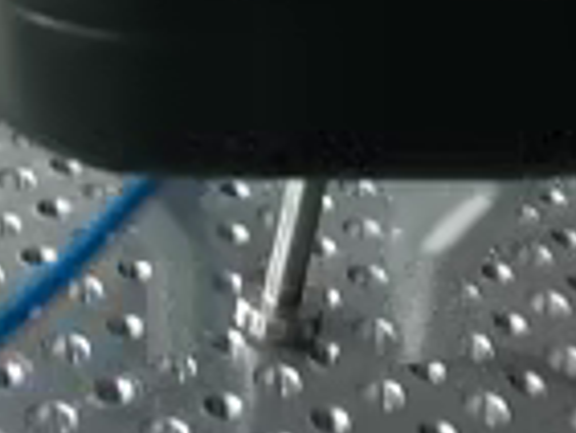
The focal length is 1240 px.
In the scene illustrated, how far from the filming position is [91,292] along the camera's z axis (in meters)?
0.249

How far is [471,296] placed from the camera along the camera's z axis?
27.3 centimetres

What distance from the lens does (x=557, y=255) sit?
0.956 feet

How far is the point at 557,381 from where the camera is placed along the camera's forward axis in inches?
9.80

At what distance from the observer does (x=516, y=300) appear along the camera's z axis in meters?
0.272

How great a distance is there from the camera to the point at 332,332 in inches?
9.82

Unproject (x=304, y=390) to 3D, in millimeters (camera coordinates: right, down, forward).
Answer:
(3, 33, 231)

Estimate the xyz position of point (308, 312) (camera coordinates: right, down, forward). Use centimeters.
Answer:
(0.4, 2.0, 25.4)

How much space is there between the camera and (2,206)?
0.267 m

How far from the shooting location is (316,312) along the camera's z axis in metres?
0.254

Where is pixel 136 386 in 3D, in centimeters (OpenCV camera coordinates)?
(-2.8, 3.1, 22.4)

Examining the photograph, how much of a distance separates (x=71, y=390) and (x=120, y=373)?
0.010 metres

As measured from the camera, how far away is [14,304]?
0.236 meters
